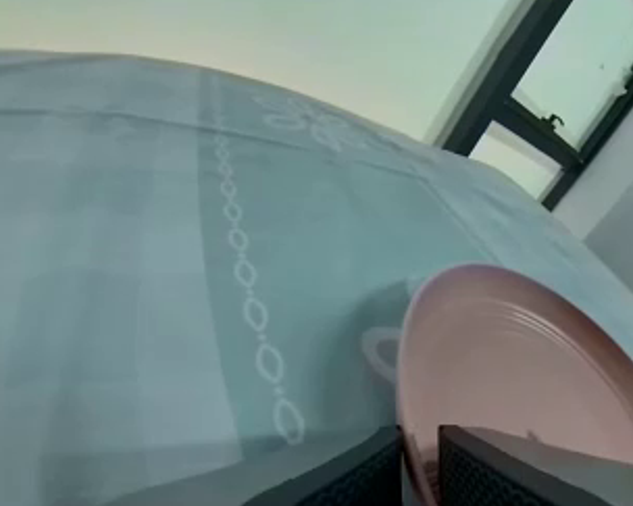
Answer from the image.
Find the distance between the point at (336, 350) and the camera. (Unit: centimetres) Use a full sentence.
The camera is separated from the point at (336, 350) by 15.3cm.
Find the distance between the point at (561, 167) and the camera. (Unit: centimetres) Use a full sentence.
The camera is separated from the point at (561, 167) by 129.5cm.
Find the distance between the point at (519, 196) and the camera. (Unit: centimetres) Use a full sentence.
The camera is separated from the point at (519, 196) by 58.6cm.
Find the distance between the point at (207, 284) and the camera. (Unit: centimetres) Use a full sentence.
The camera is separated from the point at (207, 284) by 16.0cm.
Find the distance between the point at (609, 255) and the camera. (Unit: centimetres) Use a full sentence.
The camera is separated from the point at (609, 255) by 144.8cm.
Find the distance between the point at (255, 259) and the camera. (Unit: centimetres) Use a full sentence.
The camera is separated from the point at (255, 259) by 18.4cm.
